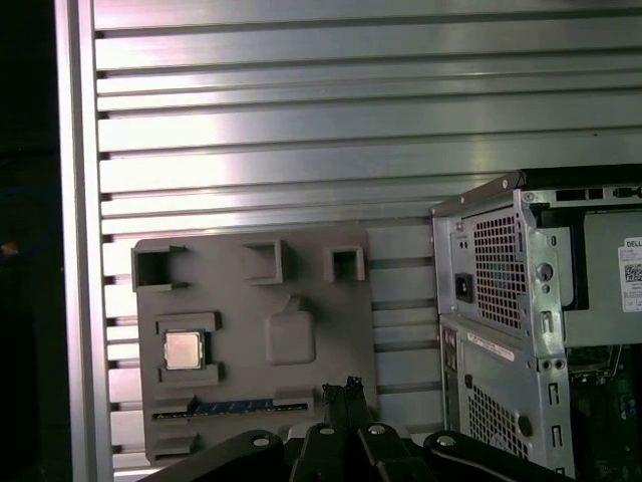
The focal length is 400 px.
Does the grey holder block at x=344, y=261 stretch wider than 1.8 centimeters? yes
